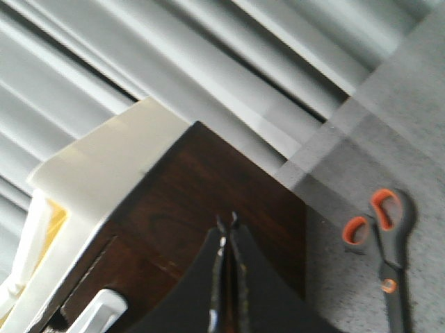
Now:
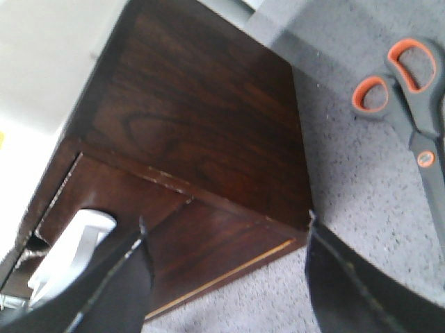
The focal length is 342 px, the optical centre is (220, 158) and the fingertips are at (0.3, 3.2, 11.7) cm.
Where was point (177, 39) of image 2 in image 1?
[208, 170]
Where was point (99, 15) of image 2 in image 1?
[153, 147]
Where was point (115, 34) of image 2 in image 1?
[161, 160]
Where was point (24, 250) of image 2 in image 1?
[46, 327]
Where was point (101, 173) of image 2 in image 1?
[125, 255]
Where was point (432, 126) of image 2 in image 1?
[395, 258]
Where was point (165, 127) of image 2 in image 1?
[181, 229]
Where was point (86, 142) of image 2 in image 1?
[121, 228]
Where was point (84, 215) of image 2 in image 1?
[104, 295]
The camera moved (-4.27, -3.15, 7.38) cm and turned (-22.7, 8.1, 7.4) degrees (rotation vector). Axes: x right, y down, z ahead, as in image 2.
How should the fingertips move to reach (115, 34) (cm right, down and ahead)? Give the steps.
In image 1: (161, 160)
Lens distortion: small
Without the rotation = (161, 160) rotated by (22.7, -8.1, -7.4) degrees = (94, 27)
Disparity in x = 94 - 115 = -21 px
Pixels from centre = 94 - 220 = -126 px
Depth = (focal length * move right - pixels from centre * move ahead) / disparity = (342 * (-4.27) - (-126) * 7.38) / (-21) = (-1460.34 - (-929.88)) / (-21) = -530.46 / (-21) = 25.3 cm
Right of the camera = (x - centre x) * depth / focal length = (115 - 220) * 25.3 / 342 = -7.8 cm
Down from the camera = (y - centre y) * depth / focal length = (34 - 158) * 25.3 / 342 = -9.2 cm
From the fingertips = (right, down, depth) - fingertips = (-7.8, -9.2, 25.3) - (0.3, 3.2, 11.7) = (-8.1, -12.4, 13.6) cm
Between the fingers? no
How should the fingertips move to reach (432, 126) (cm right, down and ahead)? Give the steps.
In image 1: (395, 258)
Lens distortion: small
Without the rotation = (395, 258) rotated by (22.7, -8.1, -7.4) degrees = (336, 100)
Disparity in x = 336 - 432 = -96 px
Pixels from centre = 336 - 220 = 116 px
Depth = (focal length * move right - pixels from centre * move ahead) / disparity = (342 * (-4.27) - 116 * 7.38) / (-96) = (-1460.34 - 856.08) / (-96) = -2316.42 / (-96) = 24.1 cm
Right of the camera = (x - centre x) * depth / focal length = (432 - 220) * 24.1 / 342 = 14.9 cm
Down from the camera = (y - centre y) * depth / focal length = (126 - 158) * 24.1 / 342 = -2.3 cm
From the fingertips = (right, down, depth) - fingertips = (14.9, -2.3, 24.1) - (0.3, 3.2, 11.7) = (14.6, -5.5, 12.4) cm
Between the fingers? no
